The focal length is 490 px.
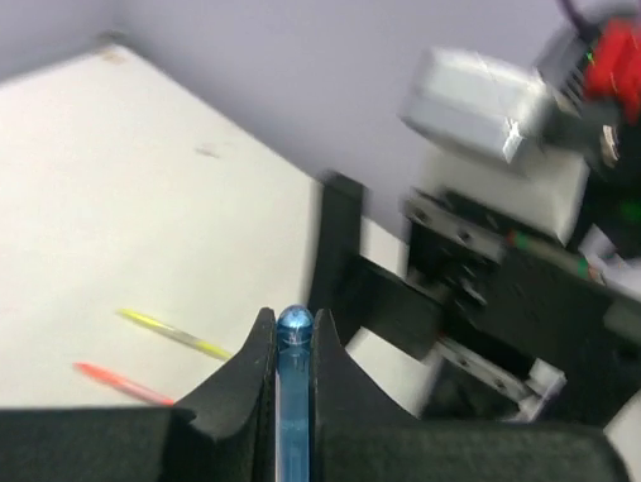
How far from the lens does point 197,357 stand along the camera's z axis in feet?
1.77

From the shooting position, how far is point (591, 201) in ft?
0.77

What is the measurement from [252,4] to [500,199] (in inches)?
27.49

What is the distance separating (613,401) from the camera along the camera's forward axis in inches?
6.52

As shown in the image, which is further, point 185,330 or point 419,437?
point 185,330

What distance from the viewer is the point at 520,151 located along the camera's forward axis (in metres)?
0.15

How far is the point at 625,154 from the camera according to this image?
20.4 centimetres

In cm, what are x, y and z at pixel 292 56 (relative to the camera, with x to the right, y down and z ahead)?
(-4.3, -28.7, 77.9)

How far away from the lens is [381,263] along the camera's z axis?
0.76 m

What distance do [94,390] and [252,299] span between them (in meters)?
0.21

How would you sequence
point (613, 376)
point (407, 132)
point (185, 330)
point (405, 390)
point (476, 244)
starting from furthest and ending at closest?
1. point (407, 132)
2. point (405, 390)
3. point (185, 330)
4. point (476, 244)
5. point (613, 376)

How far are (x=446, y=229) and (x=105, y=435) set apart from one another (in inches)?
7.19

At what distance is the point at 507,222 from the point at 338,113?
0.63 meters

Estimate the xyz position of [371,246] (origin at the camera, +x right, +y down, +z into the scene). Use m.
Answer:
(0.080, 0.008, 0.779)

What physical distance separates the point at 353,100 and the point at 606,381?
2.172ft

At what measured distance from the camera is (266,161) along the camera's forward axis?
80.8 cm

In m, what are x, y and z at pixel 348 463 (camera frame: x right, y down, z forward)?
(0.002, 0.015, 0.032)

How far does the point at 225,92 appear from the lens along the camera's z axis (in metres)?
0.87

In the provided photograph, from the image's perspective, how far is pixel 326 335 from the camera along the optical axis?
4.73 inches

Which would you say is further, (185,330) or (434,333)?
(185,330)

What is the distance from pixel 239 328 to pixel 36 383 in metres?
0.22

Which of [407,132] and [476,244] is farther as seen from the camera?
[407,132]

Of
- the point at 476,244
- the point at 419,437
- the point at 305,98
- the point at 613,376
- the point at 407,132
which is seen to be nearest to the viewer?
the point at 419,437
